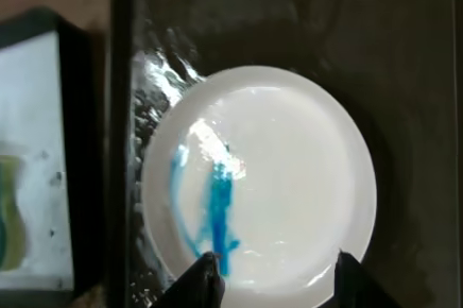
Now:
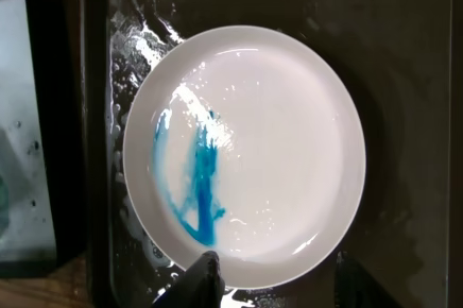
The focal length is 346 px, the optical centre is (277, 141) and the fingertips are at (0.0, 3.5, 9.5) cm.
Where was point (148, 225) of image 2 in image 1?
[163, 254]
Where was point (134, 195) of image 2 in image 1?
[151, 225]
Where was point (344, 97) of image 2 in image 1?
[354, 133]
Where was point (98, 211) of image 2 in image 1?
[115, 241]
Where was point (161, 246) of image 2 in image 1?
[175, 275]
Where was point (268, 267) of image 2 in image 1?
[280, 299]
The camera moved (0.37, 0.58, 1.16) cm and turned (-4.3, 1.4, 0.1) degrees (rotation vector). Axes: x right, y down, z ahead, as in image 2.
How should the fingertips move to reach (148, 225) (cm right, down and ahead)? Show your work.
In image 1: (163, 254)
Lens distortion: small
With the camera's turn undone = (163, 254) rotated by (4.3, -1.4, -0.1) degrees = (156, 227)
Shift in x = 156 - 148 = 8 px, too small to triangulate
Depth by eye ~ 27.5 cm
Right of the camera = (x - centre x) * depth / focal length = (148 - 277) * 27.5 / 346 = -10.3 cm
Down from the camera = (y - centre y) * depth / focal length = (225 - 141) * 27.5 / 346 = 6.7 cm
From the fingertips = (right, down, depth) - fingertips = (-10.3, 6.7, 27.5) - (0.0, 3.5, 9.5) = (-10.3, 3.2, 18.0) cm
Between the fingers? no
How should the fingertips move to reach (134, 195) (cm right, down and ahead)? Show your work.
In image 1: (151, 225)
Lens distortion: small
With the camera's turn undone = (151, 225) rotated by (4.3, -1.4, -0.1) degrees = (143, 199)
Shift in x = 143 - 134 = 9 px, too small to triangulate
Depth by eye ~ 27.7 cm
Right of the camera = (x - centre x) * depth / focal length = (134 - 277) * 27.7 / 346 = -11.4 cm
Down from the camera = (y - centre y) * depth / focal length = (195 - 141) * 27.7 / 346 = 4.3 cm
From the fingertips = (right, down, depth) - fingertips = (-11.4, 4.3, 27.7) - (0.0, 3.5, 9.5) = (-11.4, 0.8, 18.2) cm
Between the fingers? no
